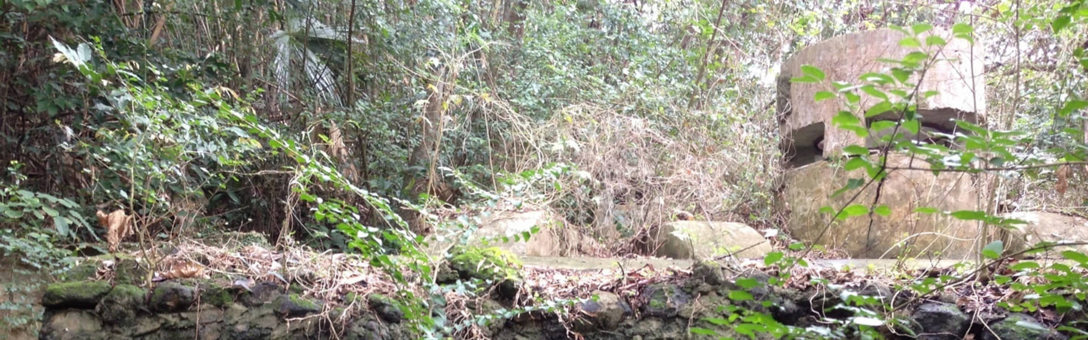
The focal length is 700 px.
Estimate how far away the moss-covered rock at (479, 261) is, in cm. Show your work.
Edge pixels: (447, 261), (522, 265)
Actual size ≈ 33.8 cm
Apparent size = √((522 − 447)² + (265 − 261)²) = 75 px
Distance from the camera = focal length × actual size ÷ apparent size = 700 × 33.8 ÷ 75 = 315.5 cm
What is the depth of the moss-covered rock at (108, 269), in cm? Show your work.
Edge pixels: (65, 272), (146, 275)
Actual size ≈ 34.8 cm
Apparent size = √((146 − 65)² + (275 − 272)²) = 81 px
Distance from the camera = focal length × actual size ÷ apparent size = 700 × 34.8 ÷ 81 = 300.7 cm
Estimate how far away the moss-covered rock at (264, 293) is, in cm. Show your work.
Edge pixels: (239, 299), (284, 290)
Actual size ≈ 19.7 cm
Apparent size = √((284 − 239)² + (299 − 290)²) = 46 px
Distance from the camera = focal length × actual size ÷ apparent size = 700 × 19.7 ÷ 46 = 299.8 cm
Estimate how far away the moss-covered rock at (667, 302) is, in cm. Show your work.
Edge pixels: (643, 299), (691, 299)
Actual size ≈ 21.0 cm
Apparent size = 691 − 643 = 48 px
Distance from the camera = focal length × actual size ÷ apparent size = 700 × 21.0 ÷ 48 = 306.2 cm
